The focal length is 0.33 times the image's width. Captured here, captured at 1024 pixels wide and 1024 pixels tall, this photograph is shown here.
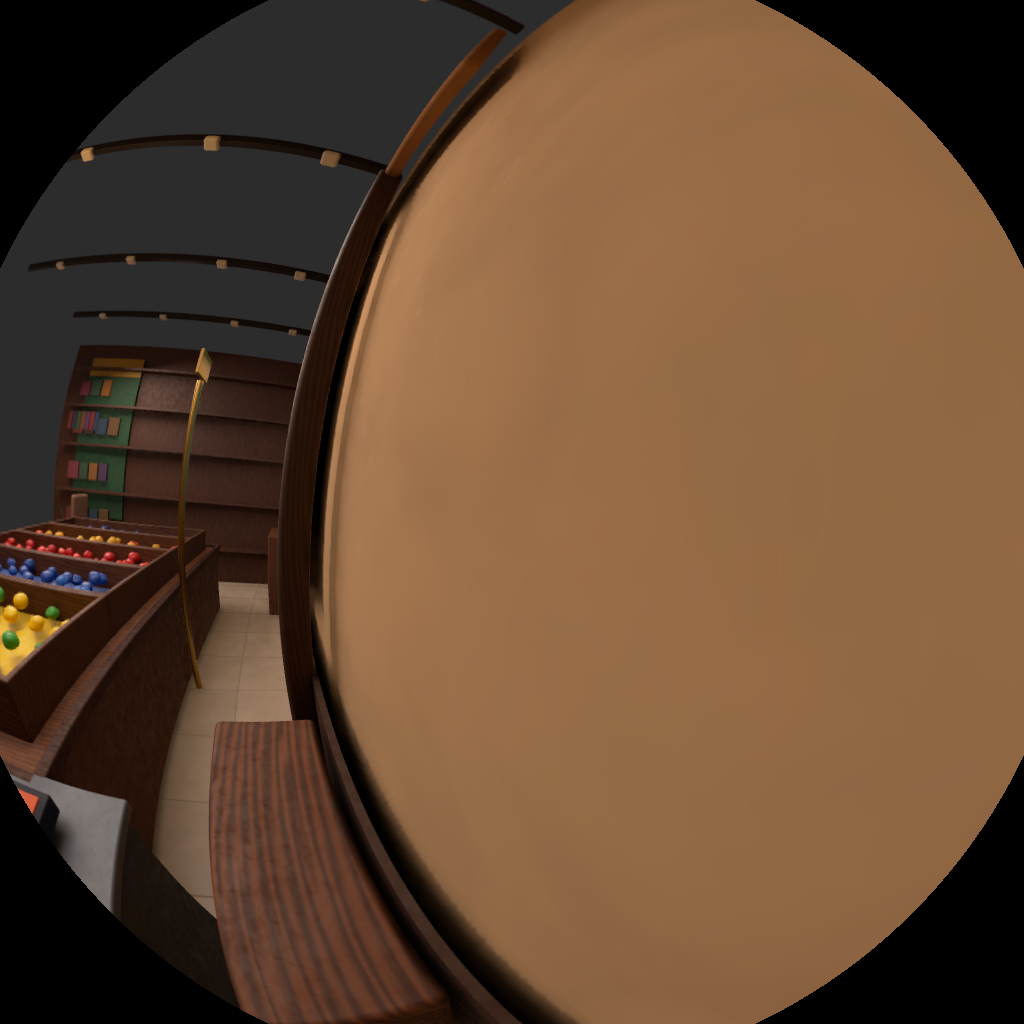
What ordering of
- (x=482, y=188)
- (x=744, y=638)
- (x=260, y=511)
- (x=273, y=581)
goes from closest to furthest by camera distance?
1. (x=744, y=638)
2. (x=482, y=188)
3. (x=273, y=581)
4. (x=260, y=511)

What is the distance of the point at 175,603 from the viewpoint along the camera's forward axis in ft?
5.155

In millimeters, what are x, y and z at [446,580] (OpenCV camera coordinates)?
(-59, 61, 299)

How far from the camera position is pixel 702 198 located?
11.1 cm

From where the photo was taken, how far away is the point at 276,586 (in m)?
3.409

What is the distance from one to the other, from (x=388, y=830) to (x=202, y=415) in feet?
18.740

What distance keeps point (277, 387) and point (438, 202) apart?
531.3cm

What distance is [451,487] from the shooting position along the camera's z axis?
0.993ft

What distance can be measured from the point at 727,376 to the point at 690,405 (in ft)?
0.072

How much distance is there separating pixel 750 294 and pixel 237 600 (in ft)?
17.246

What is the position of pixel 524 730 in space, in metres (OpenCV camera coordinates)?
(0.009, 0.149, 0.200)

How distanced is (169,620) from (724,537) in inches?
112.65

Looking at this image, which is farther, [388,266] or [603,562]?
[388,266]

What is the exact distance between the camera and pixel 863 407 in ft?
0.231

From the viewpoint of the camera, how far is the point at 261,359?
403.8cm

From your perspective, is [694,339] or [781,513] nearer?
[781,513]

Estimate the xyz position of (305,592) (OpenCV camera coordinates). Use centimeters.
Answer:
(-59.2, 23.1, 83.9)

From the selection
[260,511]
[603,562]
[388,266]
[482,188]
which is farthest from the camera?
[260,511]

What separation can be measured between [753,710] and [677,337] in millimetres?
167

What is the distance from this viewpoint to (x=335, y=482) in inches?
37.41

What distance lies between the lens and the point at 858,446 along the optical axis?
0.241 ft

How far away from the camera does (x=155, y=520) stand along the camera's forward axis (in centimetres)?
318.0

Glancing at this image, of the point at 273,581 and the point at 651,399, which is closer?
the point at 651,399
